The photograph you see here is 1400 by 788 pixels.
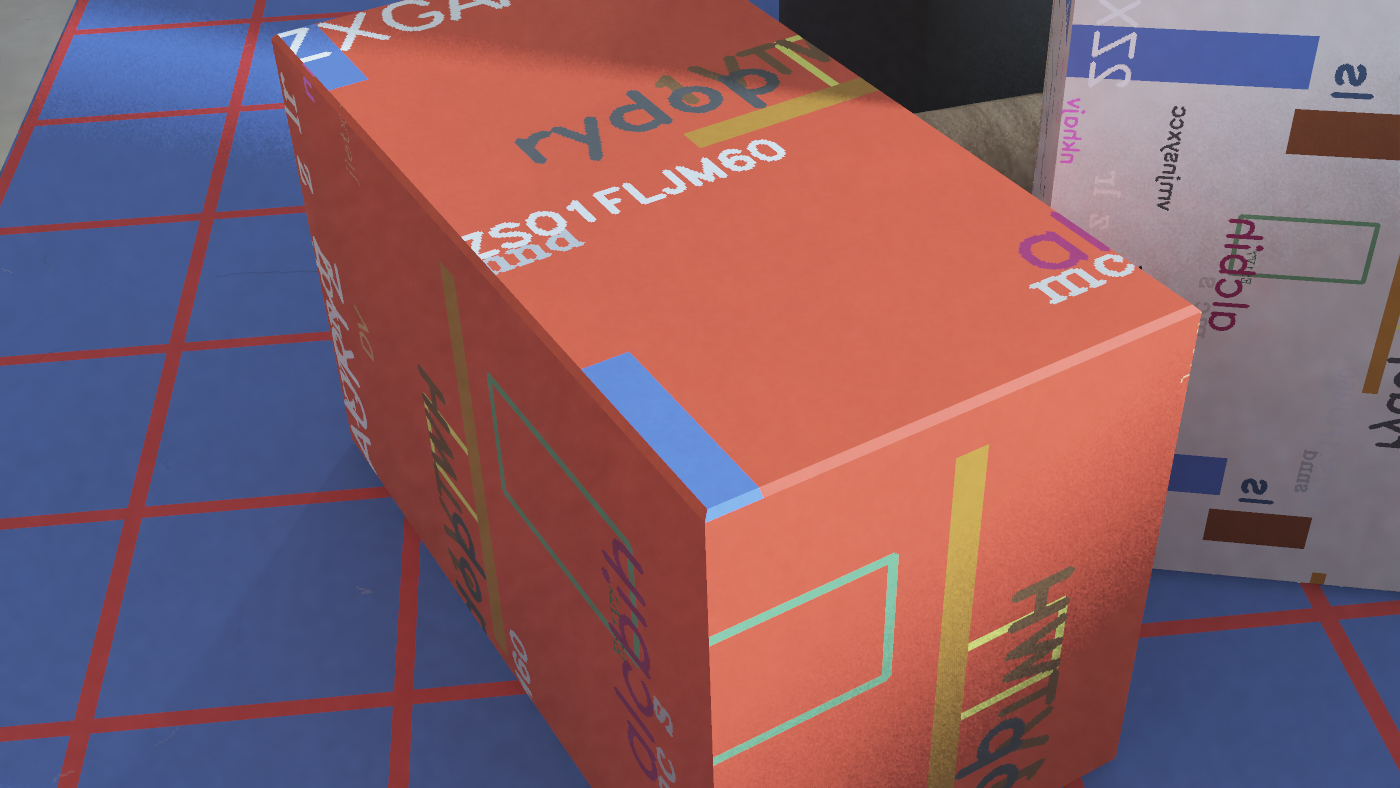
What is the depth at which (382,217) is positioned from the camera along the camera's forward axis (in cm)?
22.4

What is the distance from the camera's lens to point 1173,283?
8.97 inches

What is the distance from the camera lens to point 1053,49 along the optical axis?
25.4 centimetres

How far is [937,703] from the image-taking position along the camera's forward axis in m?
0.200

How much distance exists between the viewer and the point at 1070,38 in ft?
0.686

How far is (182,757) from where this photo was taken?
23.7 cm

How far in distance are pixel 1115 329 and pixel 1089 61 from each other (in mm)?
45

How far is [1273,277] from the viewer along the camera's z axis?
8.85 inches

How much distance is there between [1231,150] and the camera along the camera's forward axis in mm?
214

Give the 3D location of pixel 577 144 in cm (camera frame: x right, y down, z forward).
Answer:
(-1.6, -3.2, 21.6)

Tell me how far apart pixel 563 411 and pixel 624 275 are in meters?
0.018

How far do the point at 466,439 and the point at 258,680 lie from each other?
5.4 centimetres

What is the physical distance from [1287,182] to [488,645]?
130 millimetres

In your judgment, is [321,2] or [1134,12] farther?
[321,2]

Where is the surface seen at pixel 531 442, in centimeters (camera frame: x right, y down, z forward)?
(-2.0, 0.6, 20.0)

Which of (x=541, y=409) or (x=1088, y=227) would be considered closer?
(x=541, y=409)

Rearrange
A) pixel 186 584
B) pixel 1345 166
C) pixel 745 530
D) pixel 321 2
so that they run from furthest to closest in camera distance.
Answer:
pixel 321 2
pixel 186 584
pixel 1345 166
pixel 745 530
